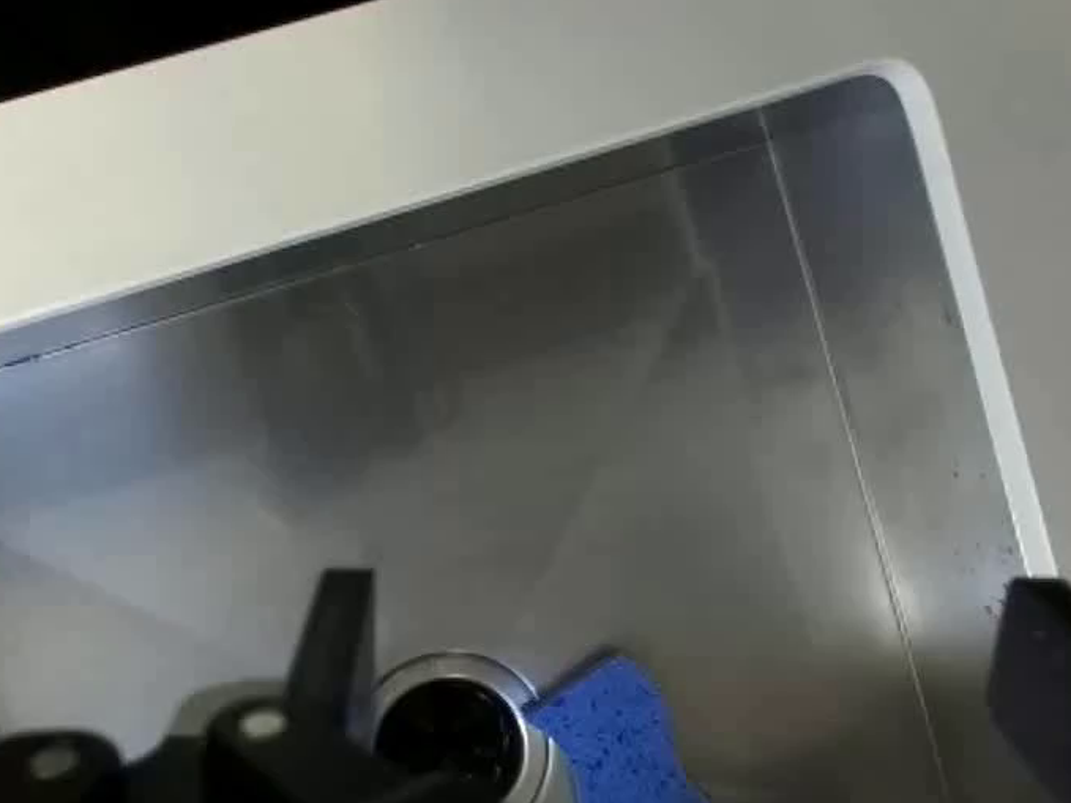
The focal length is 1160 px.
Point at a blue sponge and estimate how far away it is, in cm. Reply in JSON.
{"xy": [603, 715], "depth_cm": 66.1}
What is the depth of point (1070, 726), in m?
0.141
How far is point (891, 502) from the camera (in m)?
0.671
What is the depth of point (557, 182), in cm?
63.9
